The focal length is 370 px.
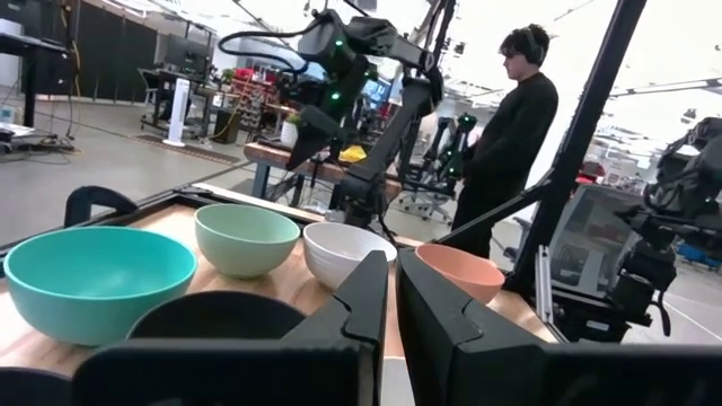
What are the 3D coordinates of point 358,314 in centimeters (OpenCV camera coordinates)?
(-0.1, 2.0, 6.7)

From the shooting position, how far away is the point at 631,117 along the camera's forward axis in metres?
4.31

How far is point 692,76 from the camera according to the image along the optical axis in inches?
155.77

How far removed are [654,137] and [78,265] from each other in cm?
543.2

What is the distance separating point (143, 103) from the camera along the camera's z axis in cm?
533.3

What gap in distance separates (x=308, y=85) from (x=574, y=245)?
86.19 inches

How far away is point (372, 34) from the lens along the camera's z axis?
56.4 centimetres

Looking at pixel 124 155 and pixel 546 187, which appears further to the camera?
pixel 124 155

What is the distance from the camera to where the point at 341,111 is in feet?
1.91

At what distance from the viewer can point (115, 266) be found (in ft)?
1.31

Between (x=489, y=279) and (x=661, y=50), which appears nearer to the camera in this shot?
(x=489, y=279)

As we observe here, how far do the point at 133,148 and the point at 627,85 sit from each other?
5.88m

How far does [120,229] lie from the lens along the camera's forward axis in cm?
40.6

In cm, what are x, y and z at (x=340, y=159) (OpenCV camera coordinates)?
(-12.1, -24.3, 191.6)

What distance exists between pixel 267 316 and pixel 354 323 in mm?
311

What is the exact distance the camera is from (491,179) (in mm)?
1488

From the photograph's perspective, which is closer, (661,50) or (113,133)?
(661,50)
